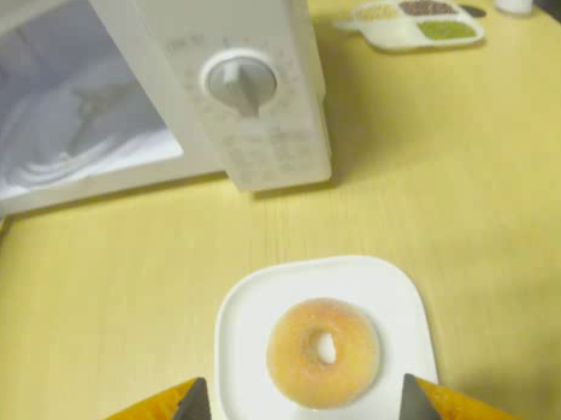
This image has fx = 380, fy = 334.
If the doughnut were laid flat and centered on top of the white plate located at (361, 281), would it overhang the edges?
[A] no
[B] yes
A
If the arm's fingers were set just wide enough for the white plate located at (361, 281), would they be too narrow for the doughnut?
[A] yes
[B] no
B
